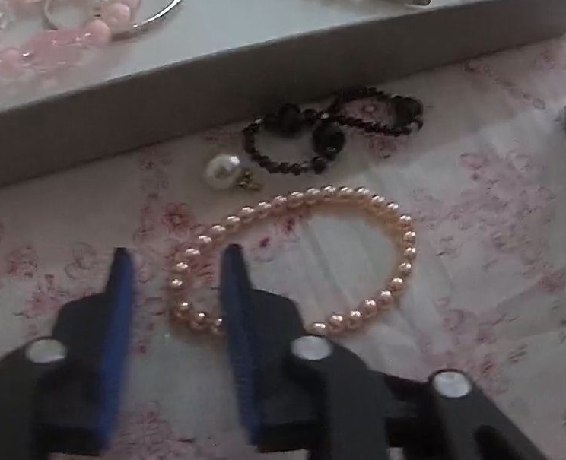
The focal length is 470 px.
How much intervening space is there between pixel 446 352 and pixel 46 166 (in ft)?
0.44

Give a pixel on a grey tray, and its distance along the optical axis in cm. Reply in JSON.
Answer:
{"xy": [255, 78], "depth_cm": 14.1}

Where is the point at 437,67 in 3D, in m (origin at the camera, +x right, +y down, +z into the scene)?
(0.067, -0.064, 0.181)

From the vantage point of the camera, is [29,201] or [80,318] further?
[29,201]

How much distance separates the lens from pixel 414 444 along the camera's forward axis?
0.260 ft

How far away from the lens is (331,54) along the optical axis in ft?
0.48

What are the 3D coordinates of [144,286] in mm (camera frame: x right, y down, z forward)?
(-38, 16, 127)

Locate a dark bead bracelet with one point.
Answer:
[332, 127]

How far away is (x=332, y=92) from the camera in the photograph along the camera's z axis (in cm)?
16.4

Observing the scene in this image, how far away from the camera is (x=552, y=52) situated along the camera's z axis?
200mm

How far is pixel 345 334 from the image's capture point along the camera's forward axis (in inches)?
4.96

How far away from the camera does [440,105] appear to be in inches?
6.77

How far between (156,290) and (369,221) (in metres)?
0.07

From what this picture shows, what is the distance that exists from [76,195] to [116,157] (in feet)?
0.06

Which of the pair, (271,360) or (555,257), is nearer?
(271,360)

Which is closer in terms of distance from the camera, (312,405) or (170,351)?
(312,405)

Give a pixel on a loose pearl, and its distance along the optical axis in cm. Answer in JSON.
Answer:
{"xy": [224, 173], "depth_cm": 14.0}

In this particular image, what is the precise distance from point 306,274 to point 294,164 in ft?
0.11

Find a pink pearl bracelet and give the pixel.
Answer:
(301, 260)

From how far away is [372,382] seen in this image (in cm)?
7.8

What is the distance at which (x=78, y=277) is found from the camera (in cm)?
12.6
